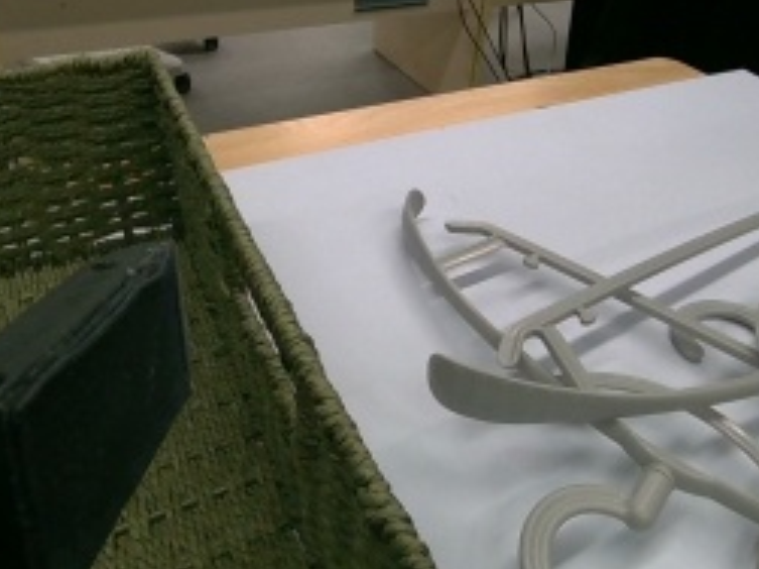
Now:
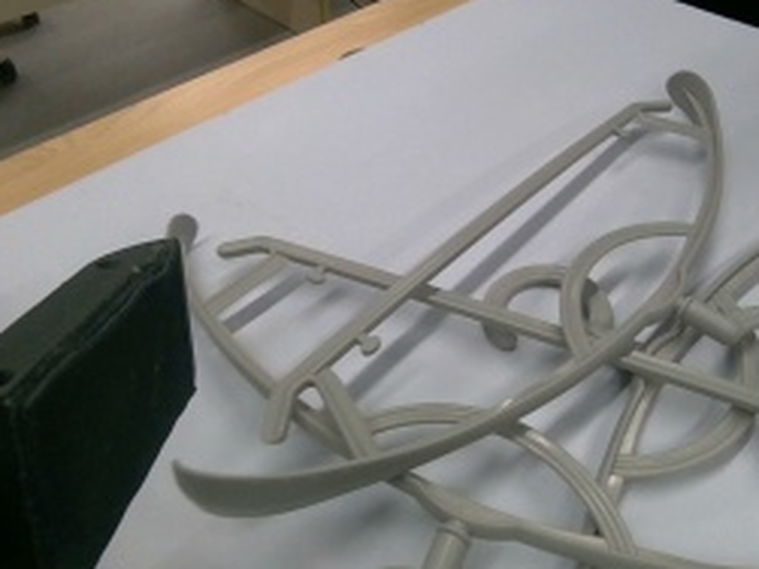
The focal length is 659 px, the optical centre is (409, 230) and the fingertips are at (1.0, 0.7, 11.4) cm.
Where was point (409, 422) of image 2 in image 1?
[615, 387]
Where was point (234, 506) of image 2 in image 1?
[469, 405]
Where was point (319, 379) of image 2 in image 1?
[546, 331]
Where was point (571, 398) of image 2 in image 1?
out of view
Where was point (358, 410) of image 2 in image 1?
[579, 362]
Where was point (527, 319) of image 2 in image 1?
[721, 334]
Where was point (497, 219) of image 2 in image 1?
[691, 253]
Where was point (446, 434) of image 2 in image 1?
[655, 394]
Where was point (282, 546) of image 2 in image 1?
[491, 460]
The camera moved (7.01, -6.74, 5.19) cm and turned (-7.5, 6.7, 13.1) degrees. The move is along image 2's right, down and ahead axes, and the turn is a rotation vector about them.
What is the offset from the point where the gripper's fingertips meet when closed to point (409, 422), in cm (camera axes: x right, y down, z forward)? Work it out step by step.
In image 1: (615, 387)
Lens distortion: small
Without the rotation = (615, 387) rotated by (7.5, -6.7, -13.1) degrees = (550, 256)
Parallax in y = 256 - 422 = -166 px
Pixels from centre = 256 - 230 = 26 px
Depth = (focal length * move down - pixels from centre * move ahead) / parallax = (659 * (-6.74) - 26 * 5.19) / (-166) = (-4441.66 - 134.94) / (-166) = -4576.6 / (-166) = 27.6 cm
Right of the camera = (x - centre x) * depth / focal length = (409 - 409) * 27.6 / 659 = 0.0 cm
Down from the camera = (y - centre y) * depth / focal length = (422 - 230) * 27.6 / 659 = 8.0 cm
Offset = (right, down, depth) - fingertips = (0.0, 8.0, 27.6) - (1.0, 0.7, 11.4) = (-1.0, 7.3, 16.2) cm
Between the fingers? no
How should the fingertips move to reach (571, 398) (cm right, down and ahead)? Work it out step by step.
In image 1: out of view, so can't triangulate
Depth ≈ 29.9 cm
Right of the camera = (x - centre x) * depth / focal length = (571 - 409) * 29.9 / 659 = 7.4 cm
Down from the camera = (y - centre y) * depth / focal length = (398 - 230) * 29.9 / 659 = 7.6 cm
Offset = (right, down, depth) - fingertips = (7.4, 7.6, 29.9) - (1.0, 0.7, 11.4) = (6.4, 6.9, 18.5) cm
Between the fingers? no
